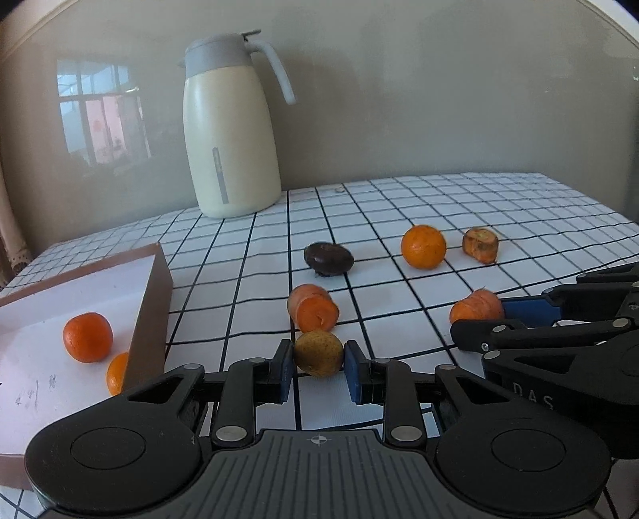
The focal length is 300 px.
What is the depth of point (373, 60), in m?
0.41
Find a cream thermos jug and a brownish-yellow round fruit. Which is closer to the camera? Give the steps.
Cream thermos jug: at (231, 153), depth ≈ 36.0 cm
Brownish-yellow round fruit: at (318, 352), depth ≈ 14.1 cm
Comparison: 14.1 < 36.0
Closer: brownish-yellow round fruit
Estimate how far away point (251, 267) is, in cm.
28.4
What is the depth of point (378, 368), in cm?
10.4
